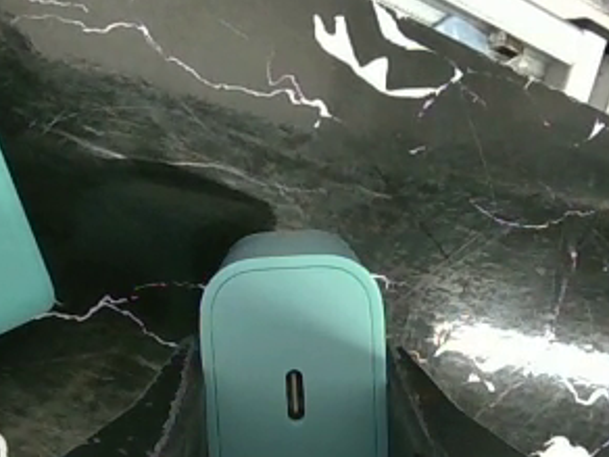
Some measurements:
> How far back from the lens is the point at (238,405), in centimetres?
12.2 cm, roughly.
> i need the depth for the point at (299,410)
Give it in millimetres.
About 121 mm from the camera.
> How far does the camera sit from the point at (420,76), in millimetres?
That's 186 mm.
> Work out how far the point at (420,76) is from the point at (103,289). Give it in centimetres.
About 8.4 cm.
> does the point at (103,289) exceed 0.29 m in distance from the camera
no
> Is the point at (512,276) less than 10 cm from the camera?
no
